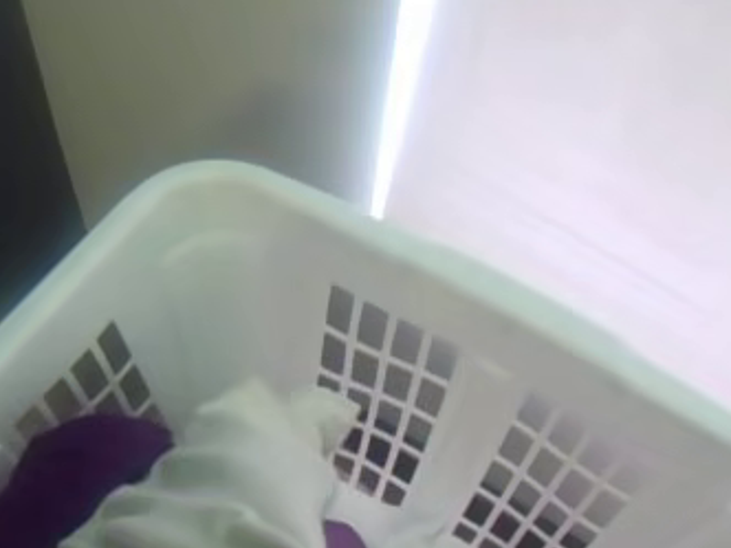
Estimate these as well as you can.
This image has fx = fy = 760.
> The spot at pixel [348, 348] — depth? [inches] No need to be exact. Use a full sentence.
Seen from the camera, the spot at pixel [348, 348] lies at a depth of 17 inches.
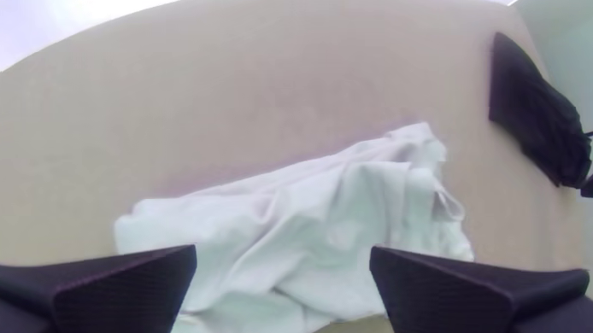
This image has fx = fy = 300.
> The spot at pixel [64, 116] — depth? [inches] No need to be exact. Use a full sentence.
Seen from the camera, the spot at pixel [64, 116] lies at a depth of 9 inches.
